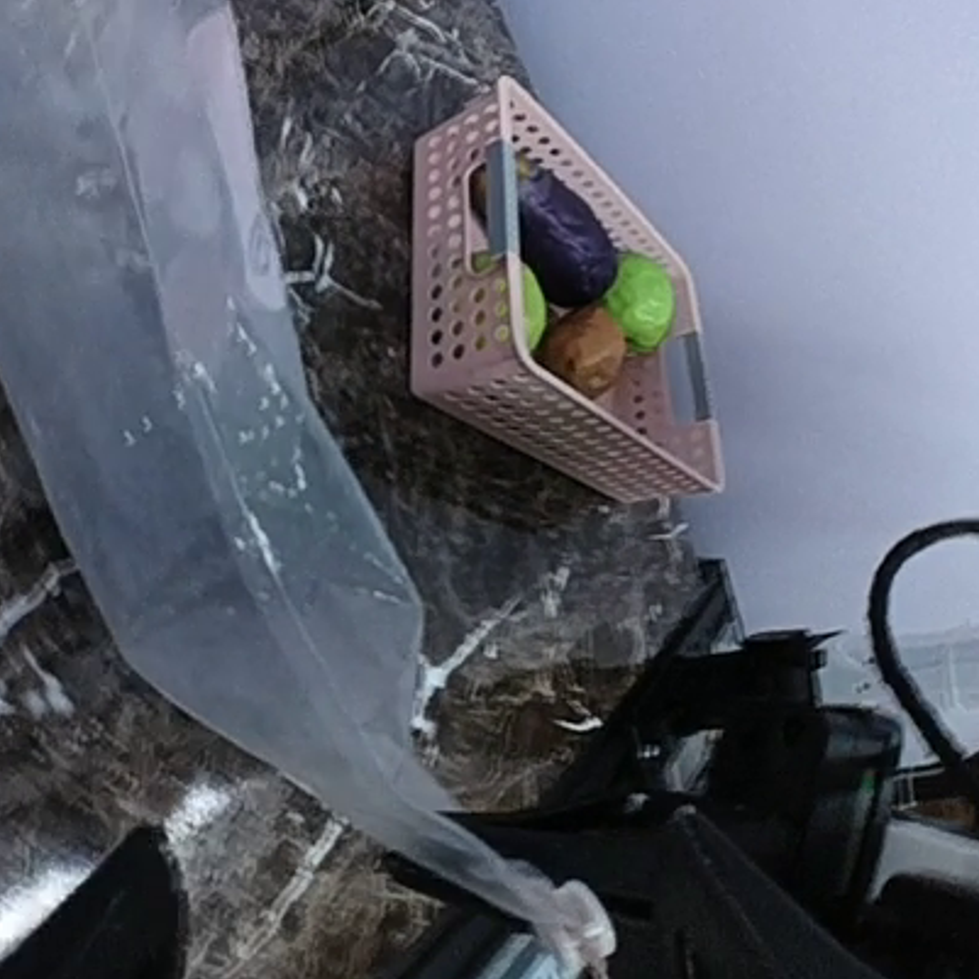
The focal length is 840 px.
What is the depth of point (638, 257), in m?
0.64
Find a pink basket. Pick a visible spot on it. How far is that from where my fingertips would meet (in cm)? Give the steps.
Where the fingertips would meet: at (421, 867), depth ≈ 9.2 cm
Pink basket: at (621, 443), depth ≈ 51.4 cm
Forward = object depth − fingertip depth = 51.4 − 9.2 = 42.2 cm
Right of the fingertips ≈ 13.5 cm
Down from the fingertips ≈ -4.2 cm
Total distance = √(forward² + right² + down²) = √(42.2² + 13.5² + (-4.2)²) = 44.5 cm
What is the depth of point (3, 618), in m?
0.26
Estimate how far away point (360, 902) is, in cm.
34.6
